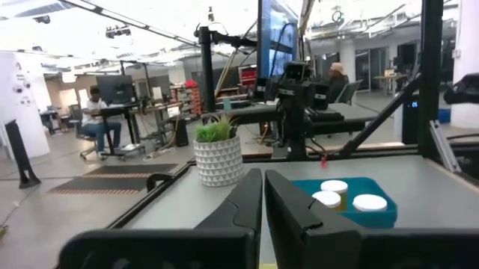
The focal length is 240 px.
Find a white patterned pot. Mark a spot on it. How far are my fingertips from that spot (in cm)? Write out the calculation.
Where the fingertips would meet: at (264, 179), depth: about 11.0 cm
White patterned pot: at (218, 154), depth: about 57.7 cm
Ahead = object depth - fingertip depth = 57.7 - 11.0 = 46.7 cm
Right of the fingertips: about -6.4 cm
Down from the fingertips: about 2.3 cm
Total distance = sqrt(ahead^2 + right^2 + down^2) = sqrt(46.7^2 + (-6.4)^2 + 2.3^2) = 47.2 cm
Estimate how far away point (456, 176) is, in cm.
42.6
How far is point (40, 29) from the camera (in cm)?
381.8
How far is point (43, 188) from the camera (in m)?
2.758
